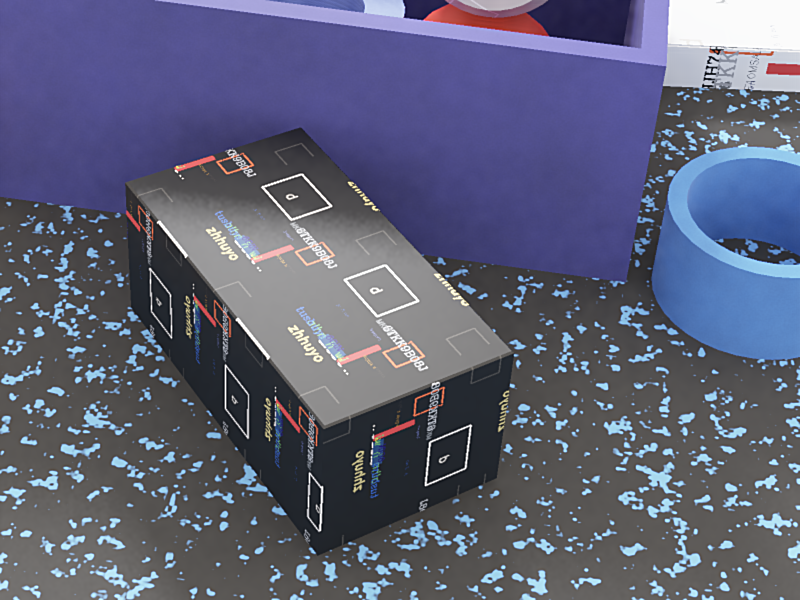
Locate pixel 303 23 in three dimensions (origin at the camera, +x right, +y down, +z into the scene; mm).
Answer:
(-41, -117, 781)

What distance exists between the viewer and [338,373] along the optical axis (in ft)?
2.26

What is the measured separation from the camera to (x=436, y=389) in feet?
2.27

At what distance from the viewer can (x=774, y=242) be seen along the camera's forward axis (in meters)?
0.88

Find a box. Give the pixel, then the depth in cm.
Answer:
[316, 336], 70.3 cm

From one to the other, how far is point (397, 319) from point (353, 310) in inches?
0.69

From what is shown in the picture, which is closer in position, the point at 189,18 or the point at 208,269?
the point at 208,269

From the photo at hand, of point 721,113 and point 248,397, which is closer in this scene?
point 248,397

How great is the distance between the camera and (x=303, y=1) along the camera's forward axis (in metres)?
0.93

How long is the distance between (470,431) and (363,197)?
0.376ft

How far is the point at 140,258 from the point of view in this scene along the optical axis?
0.78 meters

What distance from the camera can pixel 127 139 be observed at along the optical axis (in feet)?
2.74

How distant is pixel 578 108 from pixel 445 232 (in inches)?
3.68

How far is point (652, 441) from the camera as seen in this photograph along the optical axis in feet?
2.54

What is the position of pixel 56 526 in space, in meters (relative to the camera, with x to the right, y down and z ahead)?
(-0.134, 0.088, 0.718)

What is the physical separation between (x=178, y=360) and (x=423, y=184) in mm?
139

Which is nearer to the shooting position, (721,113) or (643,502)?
(643,502)

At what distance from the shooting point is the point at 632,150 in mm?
800
